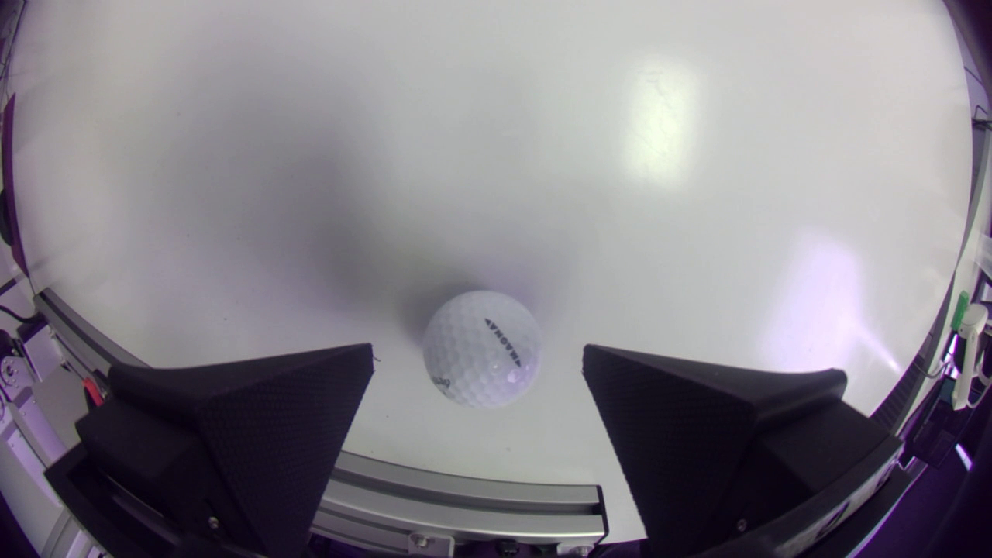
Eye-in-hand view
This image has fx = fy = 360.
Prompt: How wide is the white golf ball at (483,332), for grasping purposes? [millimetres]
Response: 38 millimetres

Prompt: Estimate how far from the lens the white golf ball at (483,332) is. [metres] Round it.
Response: 0.11 metres

